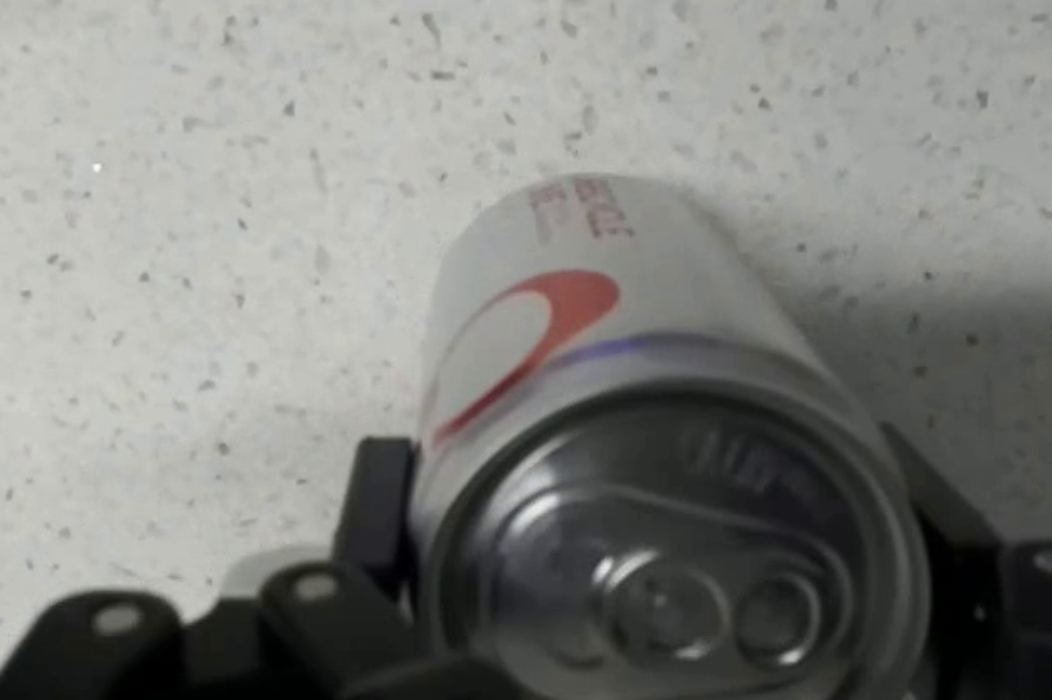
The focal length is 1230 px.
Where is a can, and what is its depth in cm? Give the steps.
Location: (660, 512)
Opposite edges: (418, 473), (899, 473)
Apparent size = 899 − 418 = 481 px
Actual size ≈ 5.4 cm
Distance = focal length × actual size ÷ apparent size = 1230 × 5.4 ÷ 481 = 13.8 cm
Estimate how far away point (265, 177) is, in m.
0.231
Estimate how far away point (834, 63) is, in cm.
21.3
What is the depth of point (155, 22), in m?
0.223
